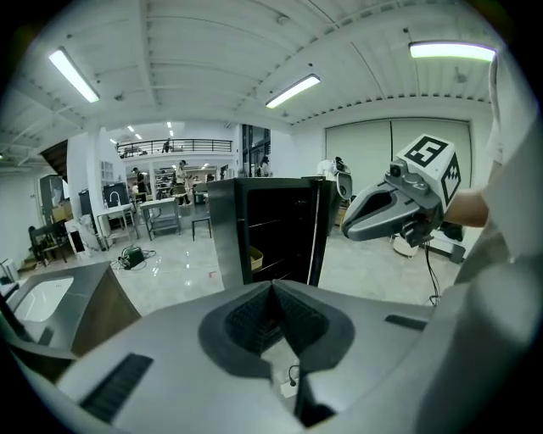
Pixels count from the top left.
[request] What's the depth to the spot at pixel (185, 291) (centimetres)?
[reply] I'd say 110.5cm.
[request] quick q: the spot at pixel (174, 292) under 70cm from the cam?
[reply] no
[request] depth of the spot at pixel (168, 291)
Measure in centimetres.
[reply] Estimated at 105.5cm.
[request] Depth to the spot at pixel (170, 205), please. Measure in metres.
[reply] 2.310m from the camera.
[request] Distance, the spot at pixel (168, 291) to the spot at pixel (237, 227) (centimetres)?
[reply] Roughly 147.0cm in a straight line.
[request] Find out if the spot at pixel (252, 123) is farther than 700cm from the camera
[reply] no
